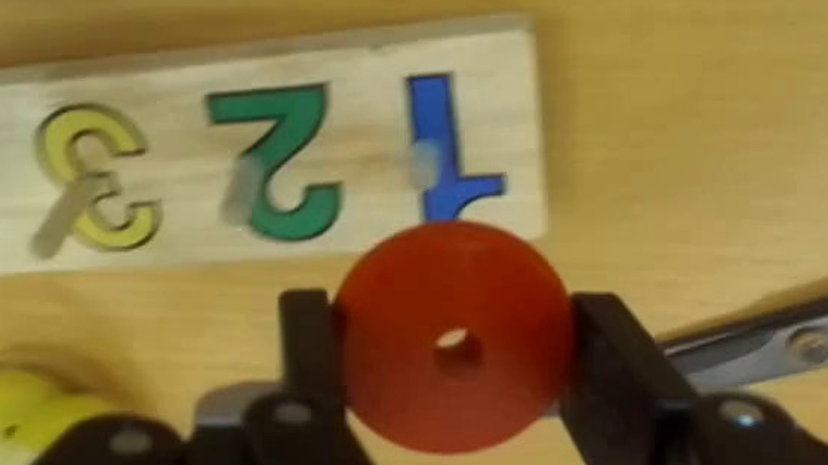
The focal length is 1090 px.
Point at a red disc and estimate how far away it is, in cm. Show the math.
Pixel: (452, 298)
Edges: (446, 222), (468, 450)
Size in pixels = sqrt((468 - 446)**2 + (450 - 222)**2) = 229 px
Real size ~ 3.4 cm
Distance = focal length * real size / size in pixels = 1090 * 3.4 / 229 = 16.2 cm
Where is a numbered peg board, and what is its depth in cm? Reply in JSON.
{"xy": [314, 105], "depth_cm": 24.8}
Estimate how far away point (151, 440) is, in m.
0.118
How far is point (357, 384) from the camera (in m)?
0.159
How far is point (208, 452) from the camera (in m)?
0.126
